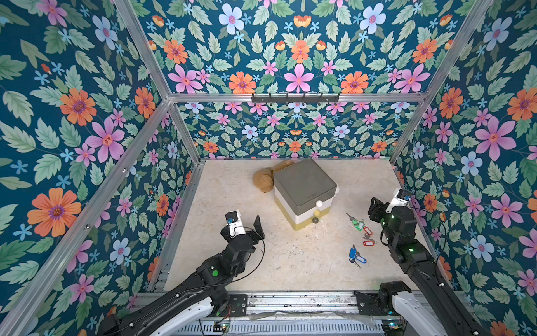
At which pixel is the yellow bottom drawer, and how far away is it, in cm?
(299, 226), 93.4 cm
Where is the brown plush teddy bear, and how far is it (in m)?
(263, 177), 0.993 m
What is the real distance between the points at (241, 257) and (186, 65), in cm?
79.9
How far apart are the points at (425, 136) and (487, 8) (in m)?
0.48
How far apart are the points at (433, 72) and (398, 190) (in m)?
0.59
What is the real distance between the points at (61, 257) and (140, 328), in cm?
26.1
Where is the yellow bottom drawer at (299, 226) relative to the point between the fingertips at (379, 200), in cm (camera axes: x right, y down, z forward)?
-29.9, 13.7, 14.0
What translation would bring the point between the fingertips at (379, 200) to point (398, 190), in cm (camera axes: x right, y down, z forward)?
1.2, -4.6, -11.1
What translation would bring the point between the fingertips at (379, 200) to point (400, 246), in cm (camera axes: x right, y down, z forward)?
-3.8, 10.8, -21.4
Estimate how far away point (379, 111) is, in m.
1.03
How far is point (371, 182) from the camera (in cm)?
112.9
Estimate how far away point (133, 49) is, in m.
0.76
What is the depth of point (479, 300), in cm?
72.4
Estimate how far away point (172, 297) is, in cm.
49.3
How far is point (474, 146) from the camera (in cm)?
74.1
